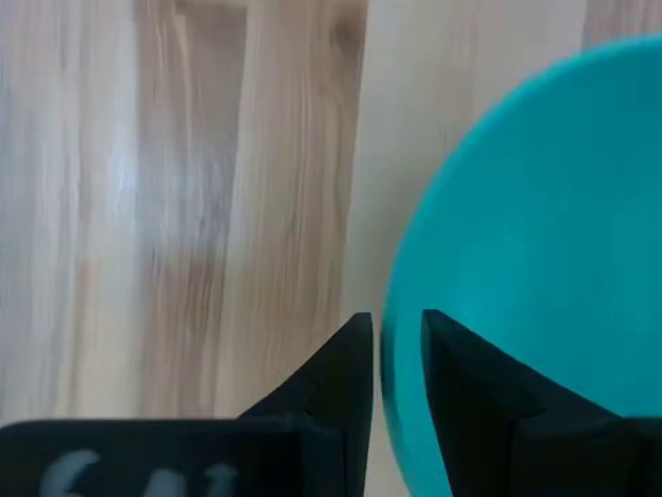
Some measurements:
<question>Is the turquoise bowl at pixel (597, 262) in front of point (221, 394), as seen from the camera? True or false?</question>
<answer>true</answer>
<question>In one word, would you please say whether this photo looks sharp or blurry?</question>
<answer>Blurry</answer>
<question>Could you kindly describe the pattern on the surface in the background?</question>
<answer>The surface has a striped wood-grain pattern in lighter and darker brown tones.</answer>
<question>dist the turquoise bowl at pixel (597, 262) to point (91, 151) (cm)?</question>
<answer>17.5</answer>
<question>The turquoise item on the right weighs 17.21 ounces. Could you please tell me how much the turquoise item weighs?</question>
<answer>The turquoise item weighs 17.21 ounces.</answer>
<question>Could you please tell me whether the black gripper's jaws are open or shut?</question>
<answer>The black gripper's jaws are open, with a gap between them.</answer>
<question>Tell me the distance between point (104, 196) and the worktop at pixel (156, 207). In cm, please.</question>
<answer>1.8</answer>
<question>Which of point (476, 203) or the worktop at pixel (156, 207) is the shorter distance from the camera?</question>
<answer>point (476, 203)</answer>
